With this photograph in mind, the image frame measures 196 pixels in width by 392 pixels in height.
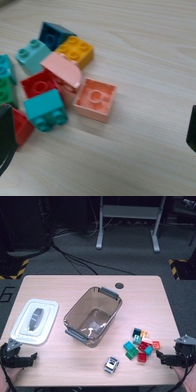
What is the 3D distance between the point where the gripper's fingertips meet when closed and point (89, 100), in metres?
0.050

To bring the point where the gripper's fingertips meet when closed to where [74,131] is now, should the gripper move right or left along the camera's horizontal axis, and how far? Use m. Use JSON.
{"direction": "left", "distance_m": 0.023}

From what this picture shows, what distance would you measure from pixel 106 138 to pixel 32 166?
71 mm

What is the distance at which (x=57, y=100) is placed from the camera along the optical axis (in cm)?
15.0

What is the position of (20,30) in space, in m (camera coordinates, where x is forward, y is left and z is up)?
(0.236, 0.106, 0.093)

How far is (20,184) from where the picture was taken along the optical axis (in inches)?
5.84

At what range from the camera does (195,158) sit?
0.524 ft

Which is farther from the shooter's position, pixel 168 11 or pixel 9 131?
pixel 168 11

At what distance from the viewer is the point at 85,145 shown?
164 millimetres

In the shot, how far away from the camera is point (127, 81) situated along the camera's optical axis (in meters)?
0.197

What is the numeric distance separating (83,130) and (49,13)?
183 millimetres

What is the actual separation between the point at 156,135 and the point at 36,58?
142 millimetres

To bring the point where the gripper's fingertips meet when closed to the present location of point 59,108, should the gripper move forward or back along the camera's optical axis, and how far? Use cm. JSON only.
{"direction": "forward", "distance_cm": 3.6}

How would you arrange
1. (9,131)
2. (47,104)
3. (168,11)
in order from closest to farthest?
(9,131)
(47,104)
(168,11)

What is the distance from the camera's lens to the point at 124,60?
0.689 feet

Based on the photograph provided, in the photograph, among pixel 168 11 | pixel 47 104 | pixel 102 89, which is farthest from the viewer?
pixel 168 11

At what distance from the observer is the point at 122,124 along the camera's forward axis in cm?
17.4

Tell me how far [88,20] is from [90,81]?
0.382 ft

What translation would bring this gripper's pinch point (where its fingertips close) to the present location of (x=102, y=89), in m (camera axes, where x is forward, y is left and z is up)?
(0.062, -0.004, 0.015)

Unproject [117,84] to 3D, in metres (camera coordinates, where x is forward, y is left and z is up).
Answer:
(0.195, -0.021, 0.015)

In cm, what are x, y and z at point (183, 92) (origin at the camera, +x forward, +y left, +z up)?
(19.1, -8.8, 0.6)

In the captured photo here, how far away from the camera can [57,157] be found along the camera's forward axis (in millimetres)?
159

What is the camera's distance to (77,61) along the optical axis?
0.187 metres

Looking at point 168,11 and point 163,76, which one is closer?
point 163,76

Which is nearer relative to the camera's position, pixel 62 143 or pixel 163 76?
pixel 62 143

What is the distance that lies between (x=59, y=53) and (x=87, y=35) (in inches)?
2.32
